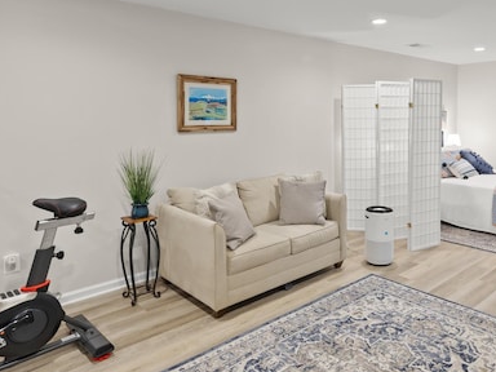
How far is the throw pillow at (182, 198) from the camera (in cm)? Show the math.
Edges: (166, 193), (197, 193)
Physical size ≈ 26.3 cm
Size in pixels = 197 − 166 = 31 px
Focal length ≈ 390 px
Depth = focal length × physical size / size in pixels = 390 × 26.3 / 31 = 330.9 cm
